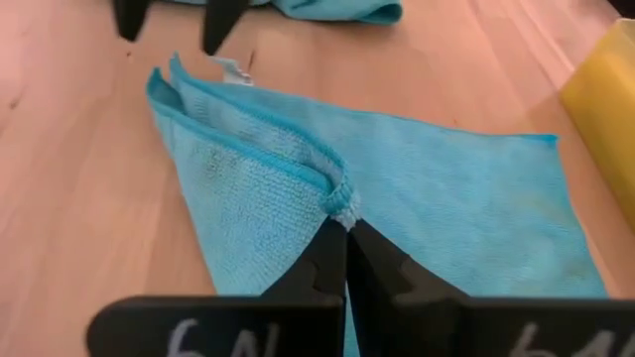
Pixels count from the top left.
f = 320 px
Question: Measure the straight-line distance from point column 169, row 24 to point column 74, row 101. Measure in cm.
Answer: Roughly 10.1 cm in a straight line.

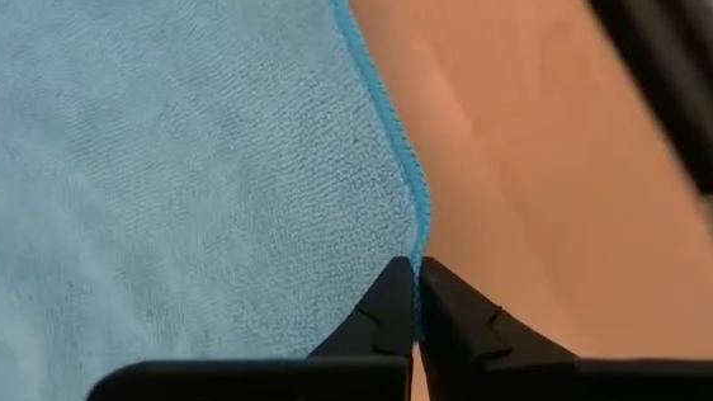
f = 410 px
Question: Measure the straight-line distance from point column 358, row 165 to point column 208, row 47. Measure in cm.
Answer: Roughly 7.0 cm in a straight line.

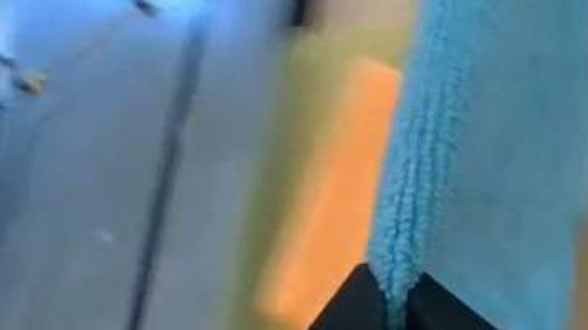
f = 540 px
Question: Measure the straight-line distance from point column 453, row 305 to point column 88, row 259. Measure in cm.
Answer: Roughly 224.4 cm in a straight line.

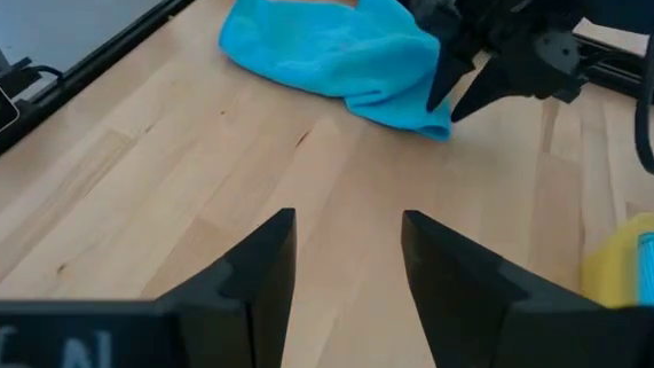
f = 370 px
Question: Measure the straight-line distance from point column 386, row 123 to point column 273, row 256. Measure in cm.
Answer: Roughly 34.4 cm in a straight line.

